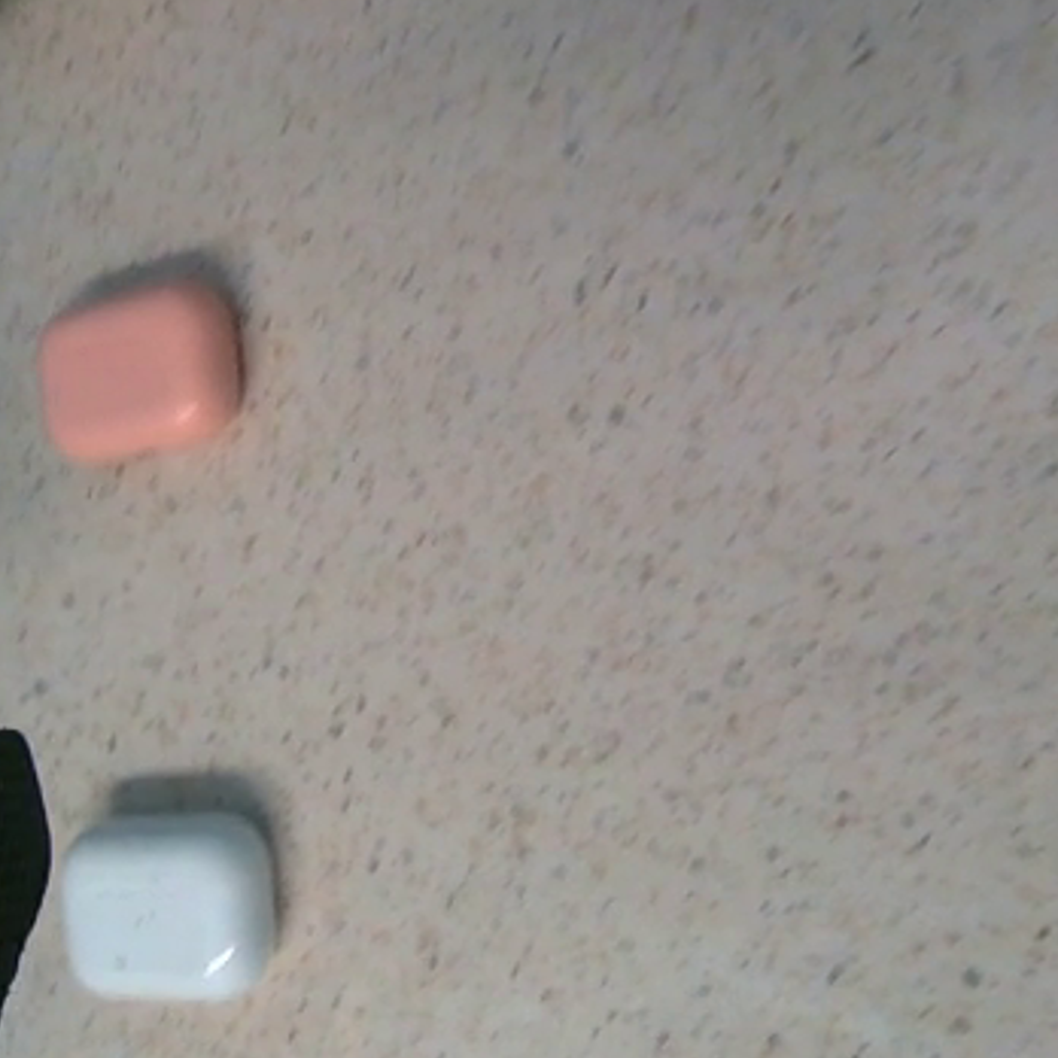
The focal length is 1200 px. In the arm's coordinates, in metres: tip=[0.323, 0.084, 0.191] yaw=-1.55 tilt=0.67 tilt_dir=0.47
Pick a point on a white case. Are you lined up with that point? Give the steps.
White case: at (171, 904)
Spot straight below the gripper: (880, 609)
Error right in the picture ≈ -0.174 m
Error up in the picture ≈ -0.073 m
Picture right, in the arm's axes = (cos(yaw), sin(yaw)) = (cos(-1.55), sin(-1.55)) = (0.021, -1.000)
Picture up, in the arm's axes = (-sin(yaw), cos(yaw)) = (1.000, 0.021)
Move = error right × picture right + error up × picture up = -0.174 × (0.021, -1.000) + (-0.073) × (1.000, 0.021) = (-0.077, 0.172) m
Goal = tip + move = (0.323, 0.084) + (-0.077, 0.172) = (0.246, 0.256) m
Length of the move = √((-0.077)² + 0.172²) = 0.188 m
Lined up (within 0.02 m)? 0.188 ≥ 0.02, so no
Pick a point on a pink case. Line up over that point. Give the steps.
Pink case: at (141, 375)
Spot straight below the gripper: (880, 609)
Error right in the picture ≈ -0.184 m
Error up in the picture ≈ 0.059 m
Picture right, in the arm's axes = (cos(yaw), sin(yaw)) = (cos(-1.55), sin(-1.55)) = (0.021, -1.000)
Picture up, in the arm's axes = (-sin(yaw), cos(yaw)) = (1.000, 0.021)
Move = error right × picture right + error up × picture up = -0.184 × (0.021, -1.000) + 0.059 × (1.000, 0.021) = (0.055, 0.185) m
Goal = tip + move = (0.323, 0.084) + (0.055, 0.185) = (0.378, 0.269) m
Length of the move = √(0.055² + 0.185²) = 0.193 m
Lined up before moving (within 0.02 m)? 0.193 ≥ 0.02, so no
